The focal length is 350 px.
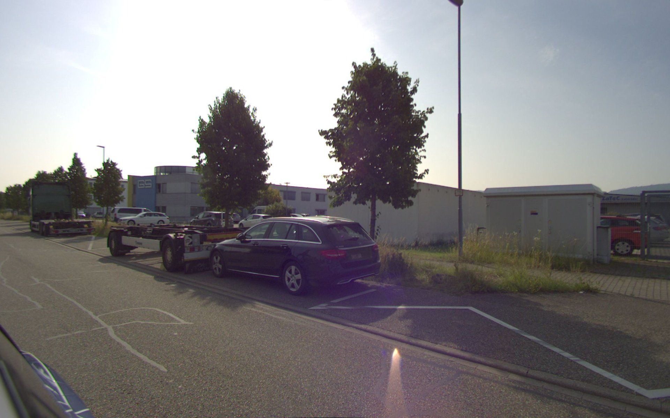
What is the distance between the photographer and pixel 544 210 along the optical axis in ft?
34.7

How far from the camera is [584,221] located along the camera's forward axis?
987 centimetres

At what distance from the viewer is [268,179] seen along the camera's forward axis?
1390 cm

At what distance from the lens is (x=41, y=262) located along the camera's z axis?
11342 millimetres

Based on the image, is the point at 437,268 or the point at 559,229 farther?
the point at 559,229

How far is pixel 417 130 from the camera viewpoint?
8415 mm

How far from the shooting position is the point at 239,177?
42.9 ft

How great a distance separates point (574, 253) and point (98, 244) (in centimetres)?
2087

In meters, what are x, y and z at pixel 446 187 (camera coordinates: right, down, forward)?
(6.24, -1.06, 18.53)

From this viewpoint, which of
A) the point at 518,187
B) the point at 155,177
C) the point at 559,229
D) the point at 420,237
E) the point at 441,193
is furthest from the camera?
the point at 155,177

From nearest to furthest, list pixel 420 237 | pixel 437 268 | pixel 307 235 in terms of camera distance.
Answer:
1. pixel 307 235
2. pixel 437 268
3. pixel 420 237

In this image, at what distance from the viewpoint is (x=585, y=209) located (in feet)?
32.4

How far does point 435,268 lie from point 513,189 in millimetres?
4467

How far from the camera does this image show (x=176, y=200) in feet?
163

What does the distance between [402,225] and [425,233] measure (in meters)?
1.18

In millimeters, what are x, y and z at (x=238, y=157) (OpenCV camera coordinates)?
(-3350, -1804, 12830)

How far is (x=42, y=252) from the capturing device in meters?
14.7

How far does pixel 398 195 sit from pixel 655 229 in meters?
8.82

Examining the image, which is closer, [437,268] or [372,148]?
[372,148]

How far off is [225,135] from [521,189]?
33.6 ft

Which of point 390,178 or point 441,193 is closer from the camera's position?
point 390,178

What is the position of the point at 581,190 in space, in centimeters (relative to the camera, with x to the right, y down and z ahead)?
(711, -49, 985)

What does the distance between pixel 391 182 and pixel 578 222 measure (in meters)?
5.58
